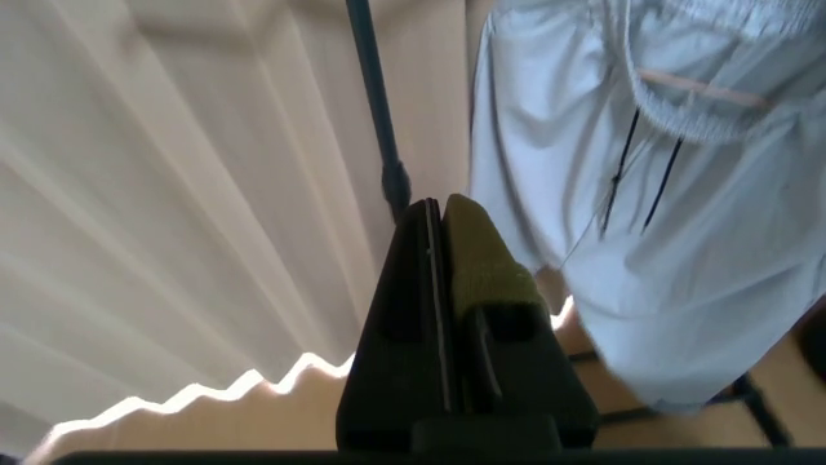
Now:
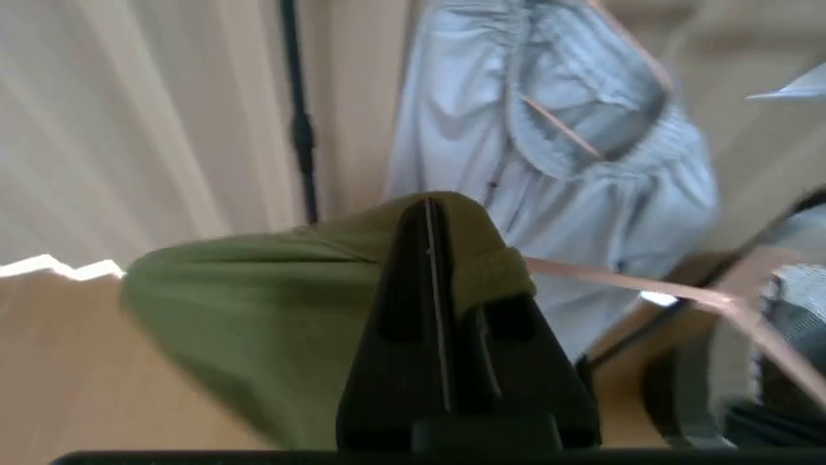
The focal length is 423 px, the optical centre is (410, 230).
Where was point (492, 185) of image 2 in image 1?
[615, 179]
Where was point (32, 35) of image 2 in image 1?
[100, 172]
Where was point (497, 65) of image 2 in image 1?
[597, 44]
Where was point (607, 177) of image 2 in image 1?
[792, 120]
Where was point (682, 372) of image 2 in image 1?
out of view
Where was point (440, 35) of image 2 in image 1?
[516, 37]
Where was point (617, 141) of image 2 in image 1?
[775, 80]
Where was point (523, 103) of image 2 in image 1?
[638, 74]
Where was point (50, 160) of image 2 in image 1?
[130, 293]
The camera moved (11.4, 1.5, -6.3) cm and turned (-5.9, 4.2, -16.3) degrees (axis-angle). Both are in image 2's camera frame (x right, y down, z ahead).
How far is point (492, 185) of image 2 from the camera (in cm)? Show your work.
In image 1: (615, 179)
Lens distortion: small
With the camera's turn undone = (615, 179) rotated by (5.9, -4.2, 16.3) degrees = (592, 192)
Parallax in x = 592 - 492 = 100 px
Pixels from centre = 592 - 410 = 182 px
Depth = (focal length * move right - pixels from centre * move ahead) / parallax = (423 * 11.4 - 182 * (-6.3)) / 100 = (4822.2 - (-1146.6)) / 100 = 5968.8 / 100 = 59.7 cm
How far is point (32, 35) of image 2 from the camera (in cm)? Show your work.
In image 1: (100, 172)
Lens distortion: small
With the camera's turn undone = (100, 172) rotated by (5.9, -4.2, 16.3) degrees = (77, 25)
Parallax in x = 77 - 32 = 45 px
Pixels from centre = 77 - 410 = -333 px
Depth = (focal length * move right - pixels from centre * move ahead) / parallax = (423 * 11.4 - (-333) * (-6.3)) / 45 = (4822.2 - 2097.9) / 45 = 2724.3 / 45 = 60.5 cm
